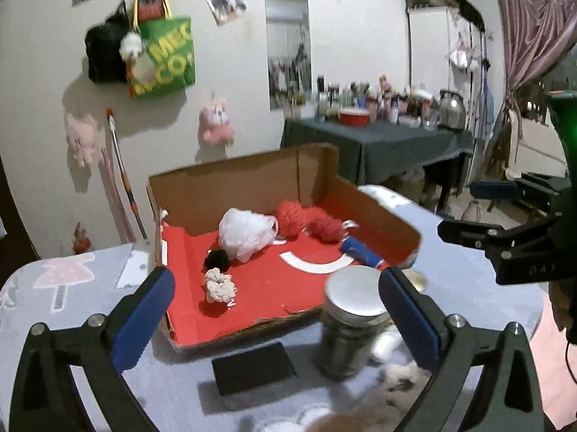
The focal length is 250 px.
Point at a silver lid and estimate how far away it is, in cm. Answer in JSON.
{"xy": [355, 291], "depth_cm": 17.7}
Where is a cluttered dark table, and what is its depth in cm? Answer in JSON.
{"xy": [376, 143], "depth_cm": 94.9}
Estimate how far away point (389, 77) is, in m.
1.674
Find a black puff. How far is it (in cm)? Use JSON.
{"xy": [216, 259], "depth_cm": 36.1}
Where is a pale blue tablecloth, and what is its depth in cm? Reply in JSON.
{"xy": [73, 296], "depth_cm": 29.3}
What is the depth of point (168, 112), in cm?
118.3
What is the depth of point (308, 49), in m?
1.343
